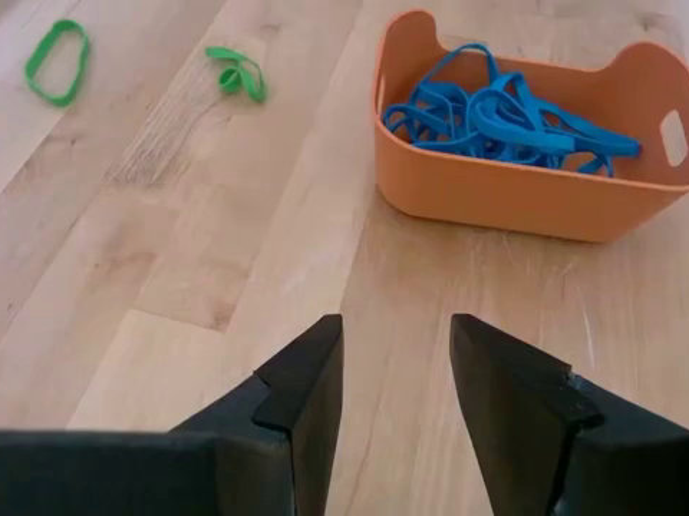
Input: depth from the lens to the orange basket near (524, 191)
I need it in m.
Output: Approx. 0.205m
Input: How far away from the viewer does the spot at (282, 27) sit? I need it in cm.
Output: Approx. 32.3cm
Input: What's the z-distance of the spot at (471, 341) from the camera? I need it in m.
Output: Approx. 0.090m
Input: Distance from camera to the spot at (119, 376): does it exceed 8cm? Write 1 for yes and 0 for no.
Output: 1
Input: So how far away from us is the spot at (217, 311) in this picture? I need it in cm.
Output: Approx. 21.6cm
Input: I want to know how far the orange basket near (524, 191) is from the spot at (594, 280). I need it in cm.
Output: Approx. 6.8cm
